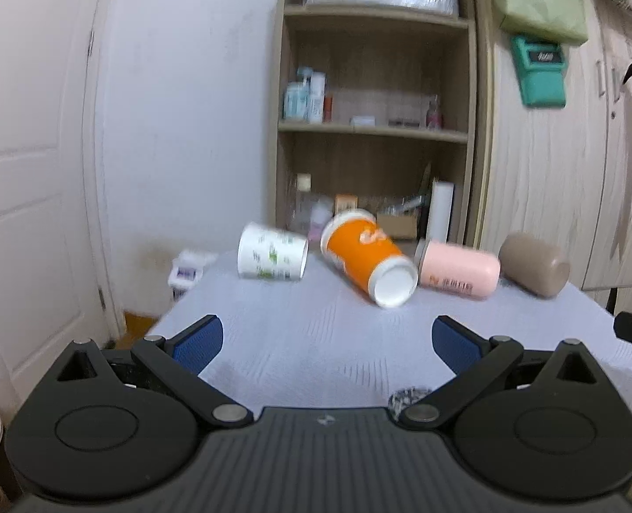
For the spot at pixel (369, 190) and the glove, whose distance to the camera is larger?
no glove visible

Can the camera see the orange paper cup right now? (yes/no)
yes

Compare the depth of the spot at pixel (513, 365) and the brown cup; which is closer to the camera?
spot at pixel (513, 365)

